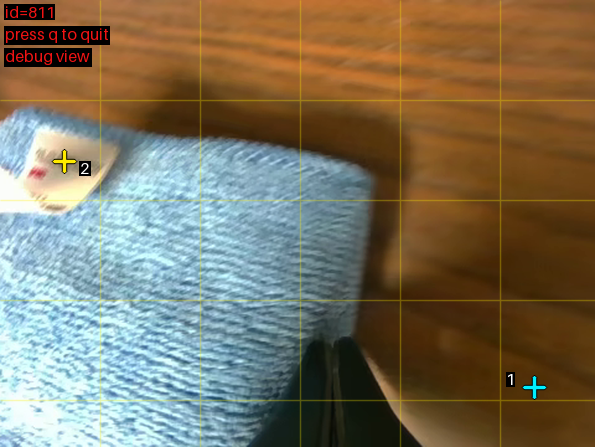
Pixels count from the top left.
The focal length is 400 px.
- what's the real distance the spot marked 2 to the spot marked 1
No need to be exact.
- ~12 cm
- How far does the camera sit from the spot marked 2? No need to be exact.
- ~10 cm
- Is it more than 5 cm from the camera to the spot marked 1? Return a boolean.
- true
